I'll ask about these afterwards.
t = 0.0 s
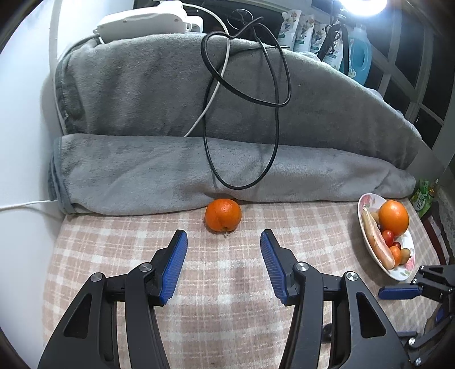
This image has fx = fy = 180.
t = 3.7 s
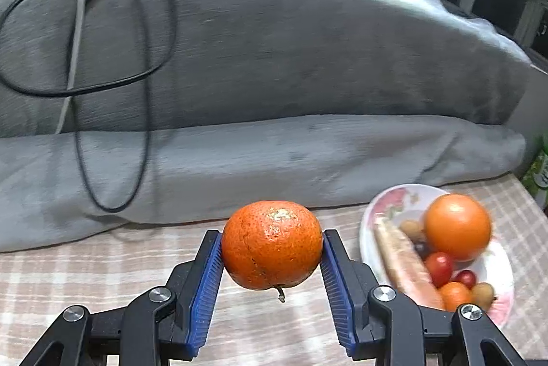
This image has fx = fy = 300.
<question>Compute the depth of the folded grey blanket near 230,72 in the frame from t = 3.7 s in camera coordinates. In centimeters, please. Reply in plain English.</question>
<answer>It's about 23.0 centimeters away.</answer>
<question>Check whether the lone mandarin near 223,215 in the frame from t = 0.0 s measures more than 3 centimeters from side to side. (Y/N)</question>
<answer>Y</answer>
